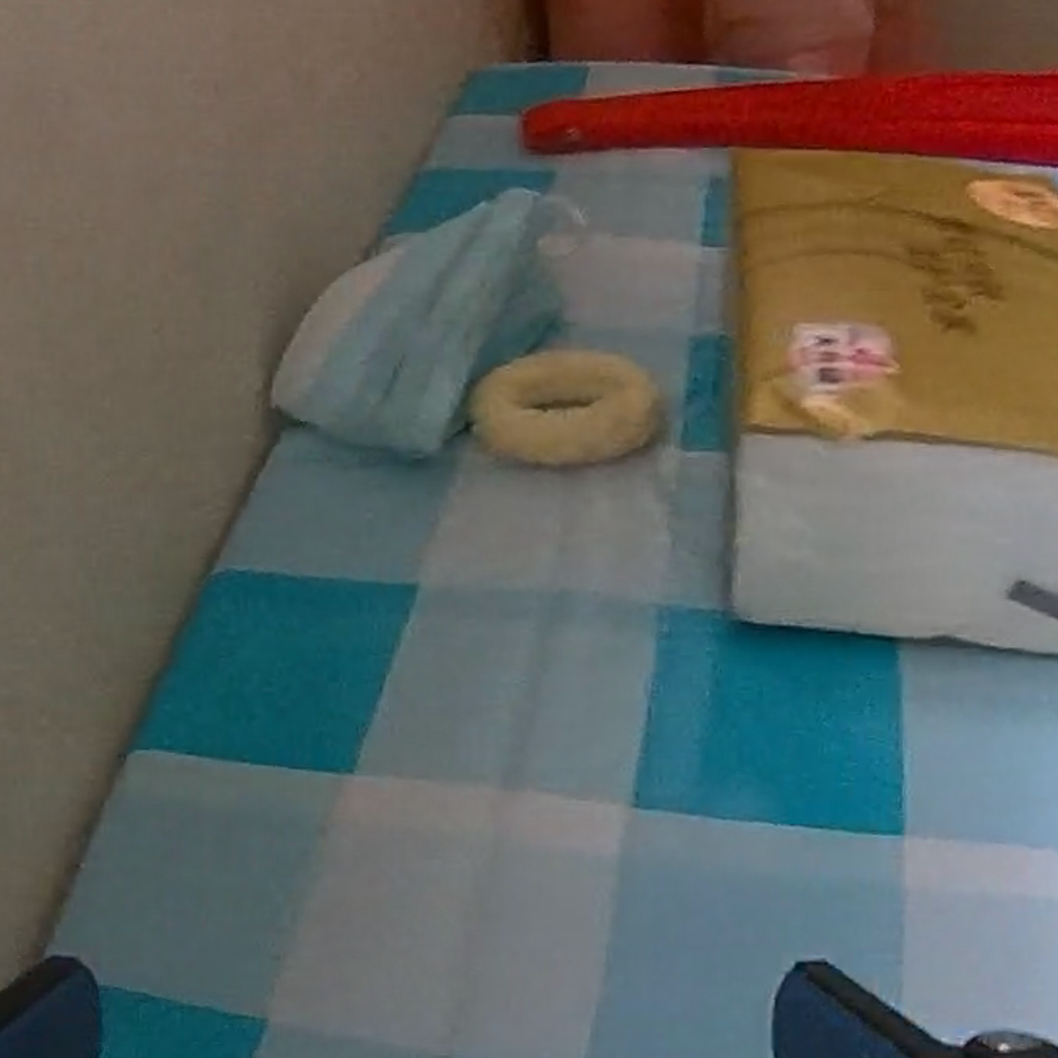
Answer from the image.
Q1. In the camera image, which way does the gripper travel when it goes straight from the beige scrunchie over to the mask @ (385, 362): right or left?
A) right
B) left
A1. B)

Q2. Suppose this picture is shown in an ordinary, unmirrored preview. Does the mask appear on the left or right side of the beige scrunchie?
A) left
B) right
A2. A)

